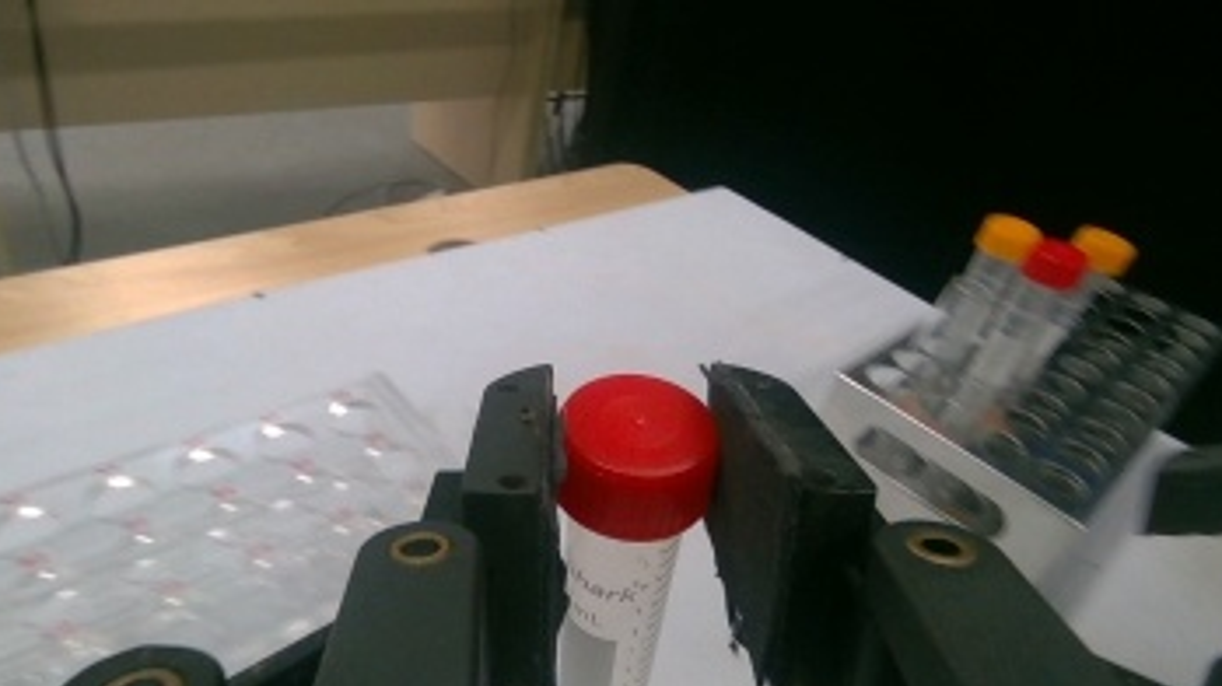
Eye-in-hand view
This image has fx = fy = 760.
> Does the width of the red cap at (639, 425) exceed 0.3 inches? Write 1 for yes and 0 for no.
1
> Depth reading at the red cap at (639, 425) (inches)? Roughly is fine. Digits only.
4
